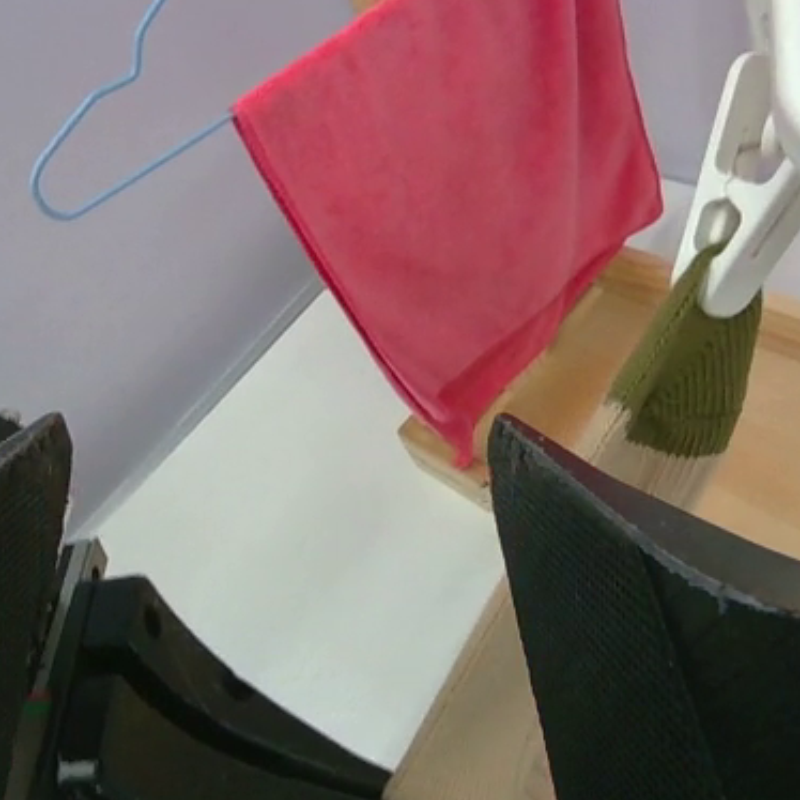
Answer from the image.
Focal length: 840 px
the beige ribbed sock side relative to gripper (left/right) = right
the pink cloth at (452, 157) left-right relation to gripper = right
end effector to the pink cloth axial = 320 mm
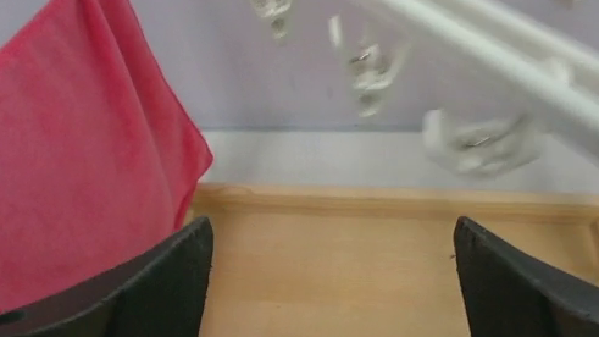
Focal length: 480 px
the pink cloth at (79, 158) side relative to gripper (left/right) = left
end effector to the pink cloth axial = 173 mm
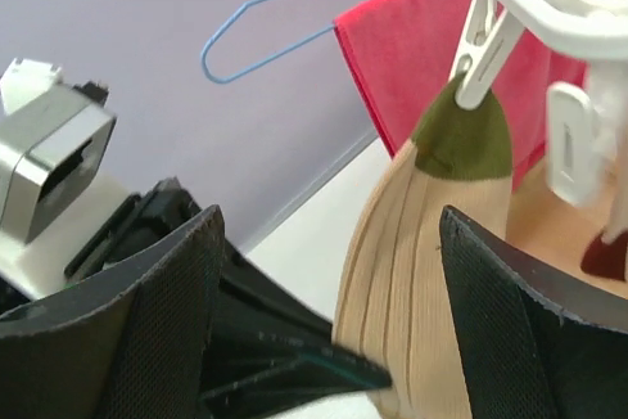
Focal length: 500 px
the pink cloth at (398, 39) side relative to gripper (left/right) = right
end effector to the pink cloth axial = 257 mm
